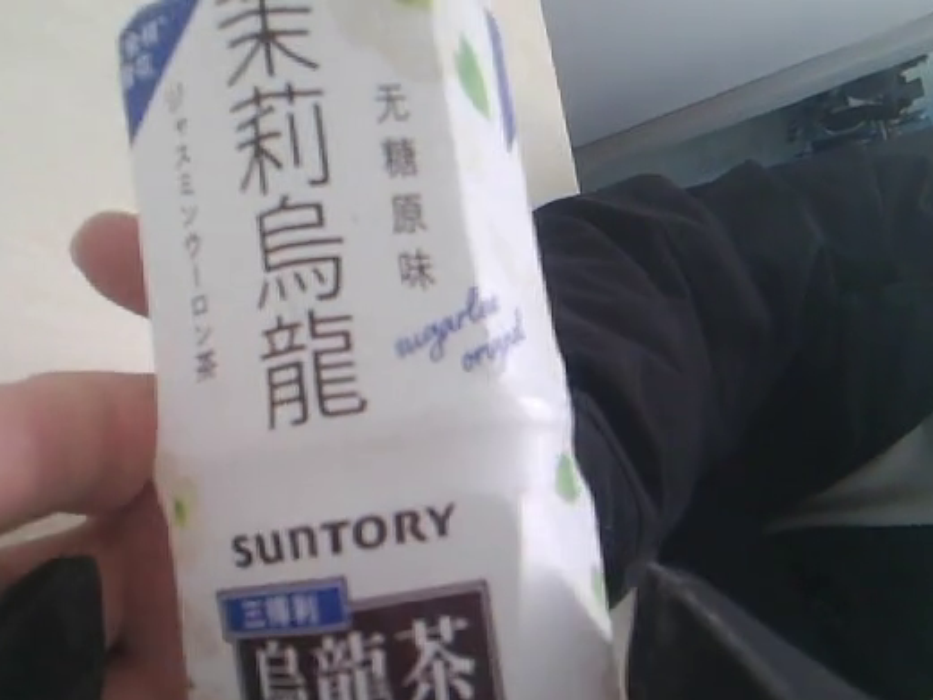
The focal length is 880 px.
the bottle at [373, 464] alignment move from the tool axis:
0.1 centimeters to the left and 3.3 centimeters up
the bottle at [373, 464] observed depth:
9.1 centimeters
